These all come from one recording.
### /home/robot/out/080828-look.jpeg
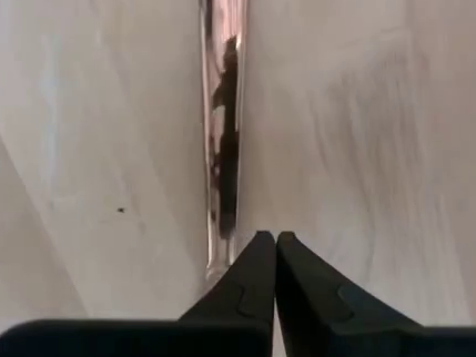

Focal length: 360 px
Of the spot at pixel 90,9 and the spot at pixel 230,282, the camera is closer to the spot at pixel 230,282.
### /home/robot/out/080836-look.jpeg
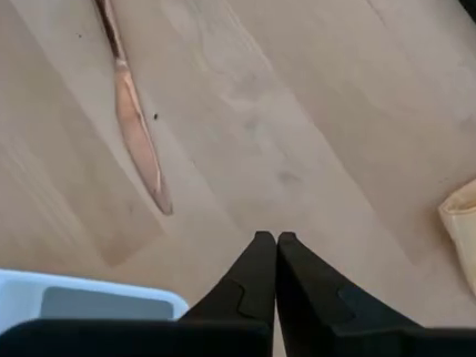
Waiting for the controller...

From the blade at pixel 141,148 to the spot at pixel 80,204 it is 2.4 inches.
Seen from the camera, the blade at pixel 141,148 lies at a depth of 10.8 inches.
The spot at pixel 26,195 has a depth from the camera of 10.5 inches.
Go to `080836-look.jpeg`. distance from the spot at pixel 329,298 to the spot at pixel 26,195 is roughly 10.5 inches
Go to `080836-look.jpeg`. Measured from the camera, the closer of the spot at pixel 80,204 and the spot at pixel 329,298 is the spot at pixel 329,298.
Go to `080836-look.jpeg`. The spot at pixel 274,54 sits 11.2 inches from the camera.
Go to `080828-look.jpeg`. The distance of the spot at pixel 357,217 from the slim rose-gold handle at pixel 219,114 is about 2.4 inches.
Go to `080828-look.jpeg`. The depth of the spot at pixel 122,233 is 5.2 inches.
